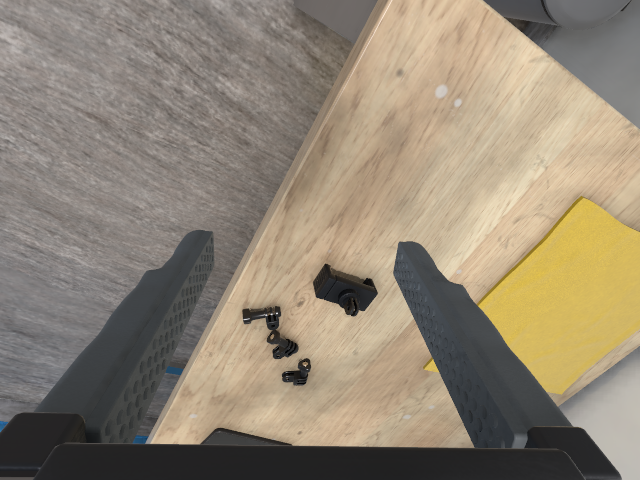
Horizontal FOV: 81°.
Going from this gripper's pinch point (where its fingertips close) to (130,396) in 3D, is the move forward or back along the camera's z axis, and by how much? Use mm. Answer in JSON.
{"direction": "back", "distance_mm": 86}

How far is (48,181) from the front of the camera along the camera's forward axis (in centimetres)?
119.6

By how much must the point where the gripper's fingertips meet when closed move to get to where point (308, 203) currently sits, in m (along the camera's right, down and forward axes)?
(-0.006, -0.043, 0.215)

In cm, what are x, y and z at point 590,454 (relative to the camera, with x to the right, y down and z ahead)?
(5.1, 4.1, 7.1)

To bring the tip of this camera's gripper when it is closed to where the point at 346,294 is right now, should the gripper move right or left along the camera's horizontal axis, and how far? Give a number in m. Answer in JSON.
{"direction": "right", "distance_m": 0.035}

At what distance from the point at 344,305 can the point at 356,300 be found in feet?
0.049

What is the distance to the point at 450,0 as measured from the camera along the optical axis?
298mm

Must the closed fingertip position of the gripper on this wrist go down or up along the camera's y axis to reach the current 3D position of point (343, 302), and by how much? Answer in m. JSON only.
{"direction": "down", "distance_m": 0.064}

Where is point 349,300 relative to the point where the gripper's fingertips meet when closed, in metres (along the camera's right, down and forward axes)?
(0.039, 0.061, 0.246)

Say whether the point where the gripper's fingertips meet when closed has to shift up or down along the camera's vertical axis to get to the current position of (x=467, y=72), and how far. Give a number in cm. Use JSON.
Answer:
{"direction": "up", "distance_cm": 15.5}

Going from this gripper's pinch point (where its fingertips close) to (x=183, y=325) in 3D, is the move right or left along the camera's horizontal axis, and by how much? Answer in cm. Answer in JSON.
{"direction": "left", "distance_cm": 3.8}

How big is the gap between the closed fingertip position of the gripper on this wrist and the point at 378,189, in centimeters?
23.6

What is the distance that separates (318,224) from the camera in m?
0.400

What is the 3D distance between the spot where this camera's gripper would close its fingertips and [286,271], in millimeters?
265

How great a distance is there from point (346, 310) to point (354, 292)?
0.072 feet

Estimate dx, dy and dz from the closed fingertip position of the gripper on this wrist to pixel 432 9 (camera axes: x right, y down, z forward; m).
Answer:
(0.096, -0.190, 0.132)

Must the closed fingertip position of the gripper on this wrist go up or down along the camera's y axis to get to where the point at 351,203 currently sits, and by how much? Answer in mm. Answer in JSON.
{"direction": "up", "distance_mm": 44}

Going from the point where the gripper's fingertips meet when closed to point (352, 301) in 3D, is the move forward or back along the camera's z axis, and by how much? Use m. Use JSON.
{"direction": "forward", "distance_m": 0.243}

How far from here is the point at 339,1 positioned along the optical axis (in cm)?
57.5

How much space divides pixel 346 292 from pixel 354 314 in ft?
0.084
